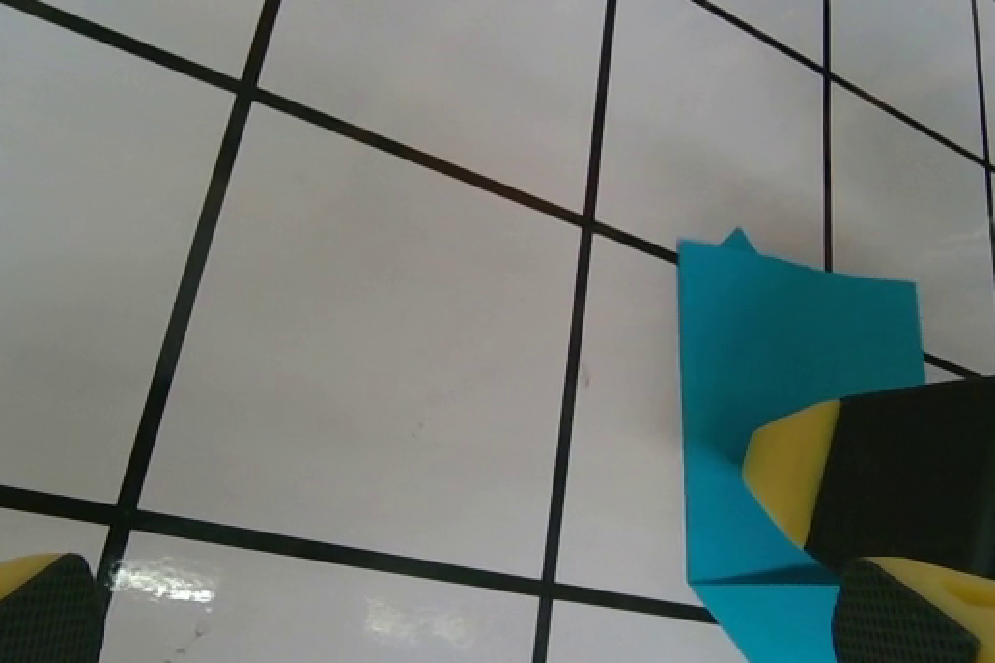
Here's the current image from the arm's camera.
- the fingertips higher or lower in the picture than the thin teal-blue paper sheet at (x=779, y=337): lower
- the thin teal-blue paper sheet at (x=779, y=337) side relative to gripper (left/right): right
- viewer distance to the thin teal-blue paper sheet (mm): 244
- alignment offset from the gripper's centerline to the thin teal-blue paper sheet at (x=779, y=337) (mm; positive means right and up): (101, -43)
